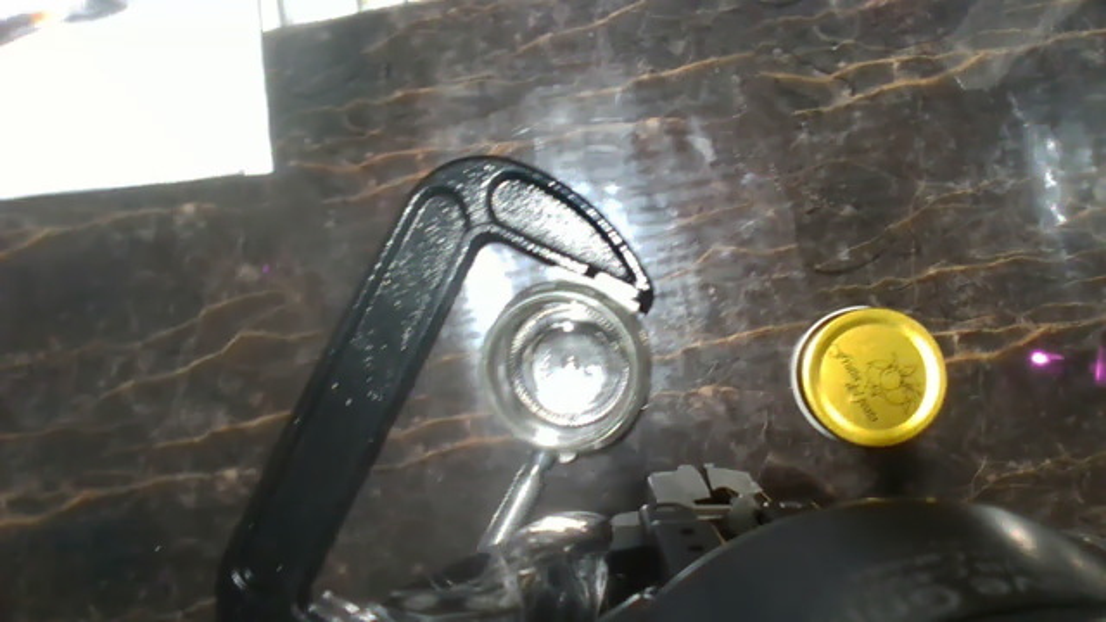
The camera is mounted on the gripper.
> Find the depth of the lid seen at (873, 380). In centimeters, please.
Along the camera's viewing axis, the lid seen at (873, 380) is 39.2 cm out.
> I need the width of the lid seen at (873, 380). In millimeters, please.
Measured across, the lid seen at (873, 380) comes to 68 mm.
